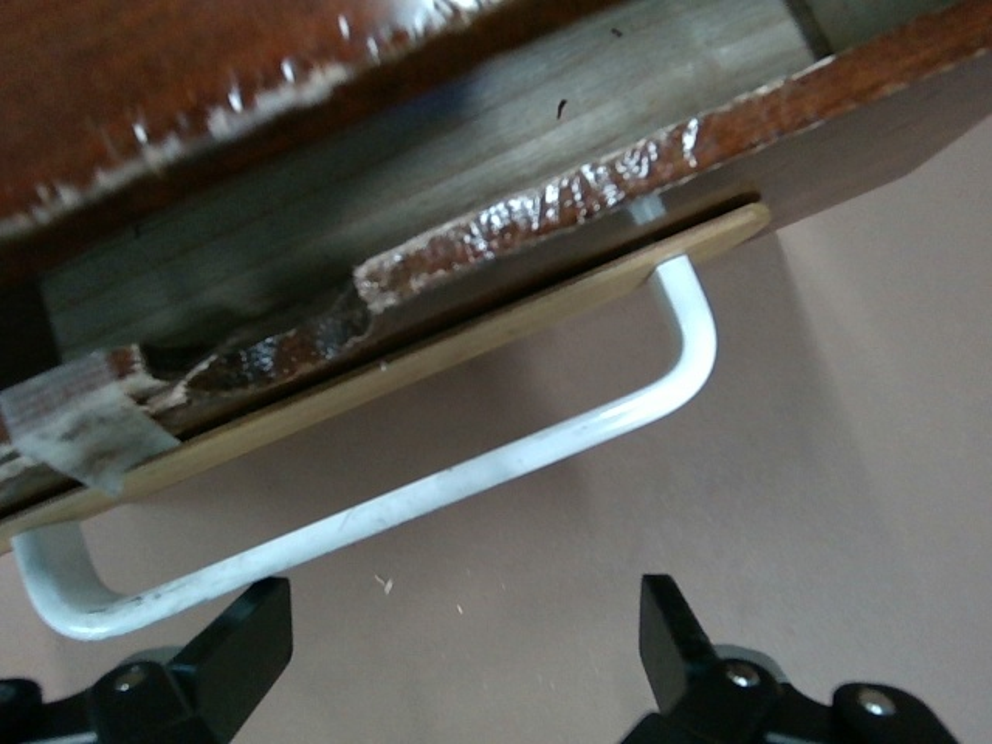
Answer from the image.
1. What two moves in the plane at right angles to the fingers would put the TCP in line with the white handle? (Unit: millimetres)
left 96 millimetres, then up 11 millimetres
